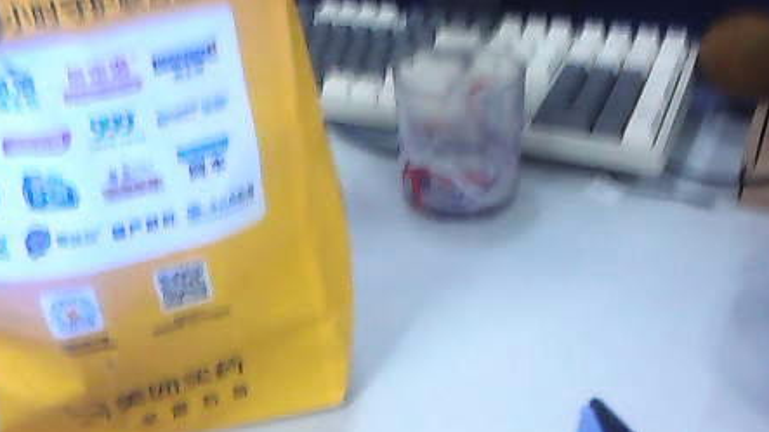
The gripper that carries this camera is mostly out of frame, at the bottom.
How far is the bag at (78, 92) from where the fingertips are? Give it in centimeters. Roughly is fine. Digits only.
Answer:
19
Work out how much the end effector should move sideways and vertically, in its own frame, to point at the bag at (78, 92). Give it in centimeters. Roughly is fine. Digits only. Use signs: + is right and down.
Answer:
(-8, 5)
